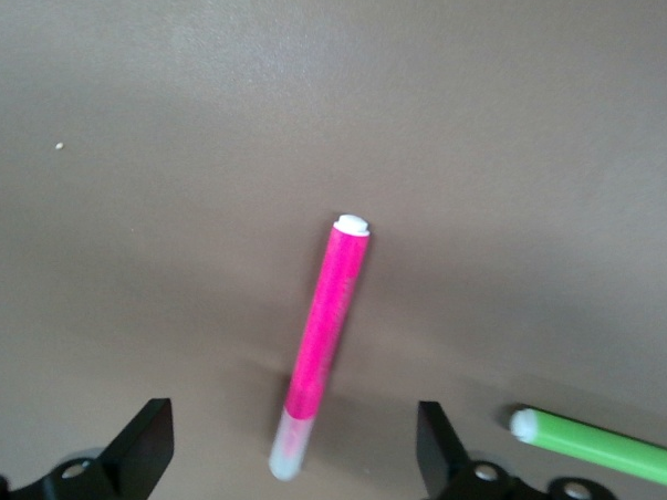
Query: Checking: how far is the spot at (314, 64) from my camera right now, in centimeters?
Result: 17.5 centimeters, roughly.
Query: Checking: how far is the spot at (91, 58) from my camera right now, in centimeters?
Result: 18.3 centimeters, roughly.
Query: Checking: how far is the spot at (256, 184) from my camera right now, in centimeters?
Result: 18.8 centimeters, roughly.
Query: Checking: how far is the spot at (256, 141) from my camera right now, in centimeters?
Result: 18.4 centimeters, roughly.
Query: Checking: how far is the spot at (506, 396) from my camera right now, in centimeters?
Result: 19.9 centimeters, roughly.
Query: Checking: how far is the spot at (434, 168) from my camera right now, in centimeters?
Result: 18.0 centimeters, roughly.
